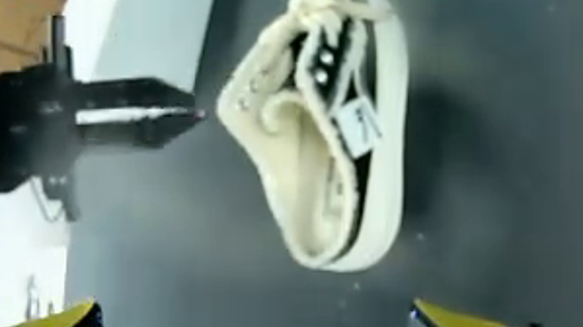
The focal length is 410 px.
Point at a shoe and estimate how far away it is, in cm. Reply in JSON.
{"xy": [310, 102], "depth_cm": 25.4}
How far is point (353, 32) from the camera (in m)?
0.28
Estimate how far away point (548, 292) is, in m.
0.19
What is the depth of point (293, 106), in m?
0.30
